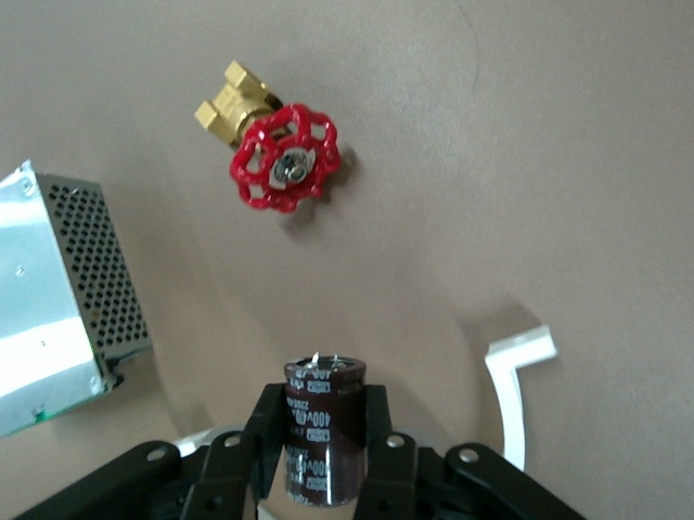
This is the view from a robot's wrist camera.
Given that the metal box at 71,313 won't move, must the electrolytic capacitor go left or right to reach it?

left

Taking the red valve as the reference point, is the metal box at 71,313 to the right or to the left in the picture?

left

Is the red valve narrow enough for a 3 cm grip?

No

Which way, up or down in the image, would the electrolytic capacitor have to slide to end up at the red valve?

up

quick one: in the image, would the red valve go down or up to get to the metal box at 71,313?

down

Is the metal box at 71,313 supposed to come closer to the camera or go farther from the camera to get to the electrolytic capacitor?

closer

